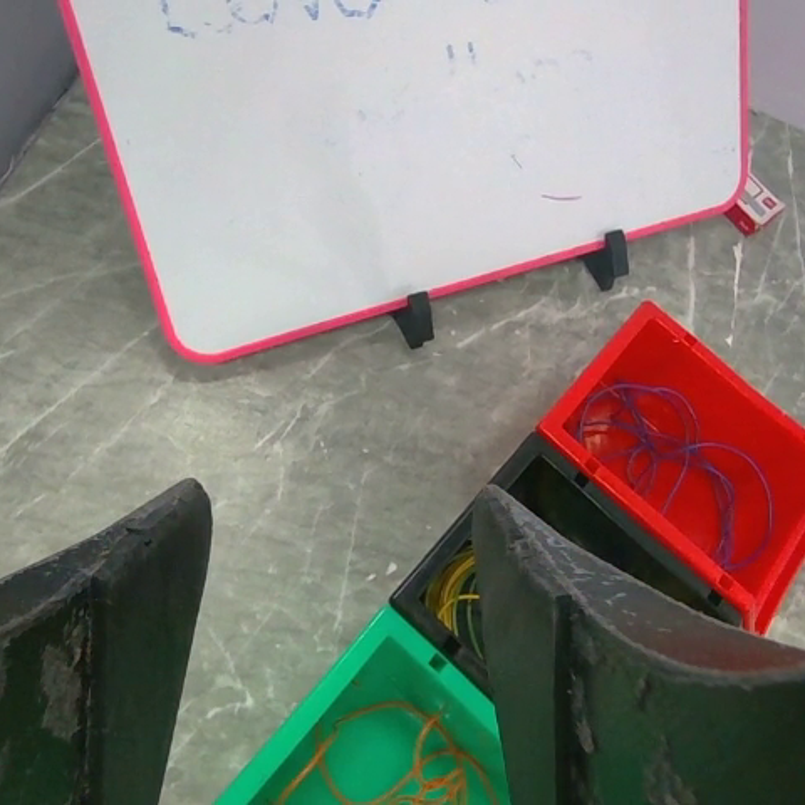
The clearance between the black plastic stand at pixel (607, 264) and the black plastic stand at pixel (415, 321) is 13.4 cm.
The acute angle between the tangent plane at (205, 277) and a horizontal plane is 41°.
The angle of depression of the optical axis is 64°.
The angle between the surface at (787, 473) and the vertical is 7°.
